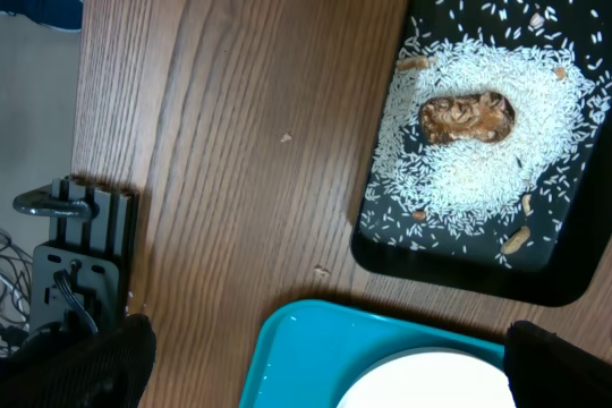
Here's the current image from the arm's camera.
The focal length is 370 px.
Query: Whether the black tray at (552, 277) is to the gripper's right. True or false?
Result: true
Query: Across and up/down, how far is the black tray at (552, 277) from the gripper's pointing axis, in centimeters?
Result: Shift 18.7 centimeters to the right and 11.7 centimeters down.
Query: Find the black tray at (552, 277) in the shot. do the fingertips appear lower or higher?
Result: In the shot, the fingertips appear lower than the black tray at (552, 277).
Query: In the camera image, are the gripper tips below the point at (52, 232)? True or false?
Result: True.
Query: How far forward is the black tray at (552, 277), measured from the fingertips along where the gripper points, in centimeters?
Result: 17.9 centimeters along the approach axis.
